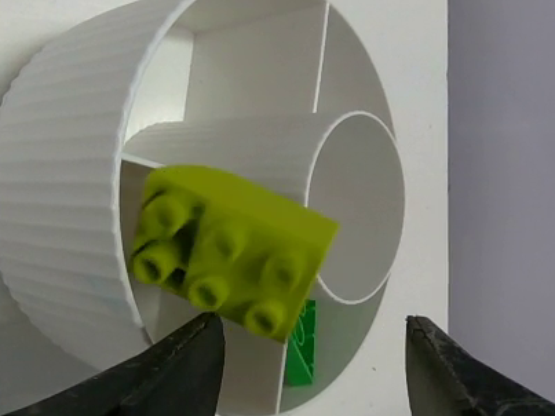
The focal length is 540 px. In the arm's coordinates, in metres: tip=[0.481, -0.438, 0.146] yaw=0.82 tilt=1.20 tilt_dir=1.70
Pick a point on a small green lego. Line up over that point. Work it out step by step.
Small green lego: at (222, 241)
Spot straight below the gripper: (57, 294)
Error right in the image ≈ -0.021 m (measured in the arm's xy plane; from this camera angle, the point appears right of the landing spot)
Error up in the image ≈ 0.024 m
Image right, in the arm's axes = (cos(yaw), sin(yaw)) = (cos(0.82), sin(0.82)) = (0.682, 0.731)
Image up, in the arm's axes = (-sin(yaw), cos(yaw)) = (-0.731, 0.682)
Move = error right × image right + error up × image up = -0.021 × (0.682, 0.731) + 0.024 × (-0.731, 0.682) = (-0.032, 0.001) m
Target = tip + move = (0.481, -0.438) + (-0.032, 0.001) = (0.449, -0.437) m
Length of the move = √((-0.032)² + 0.001²) = 0.032 m
Lined up already (within 0.02 m)? 0.032 ≥ 0.02, so no
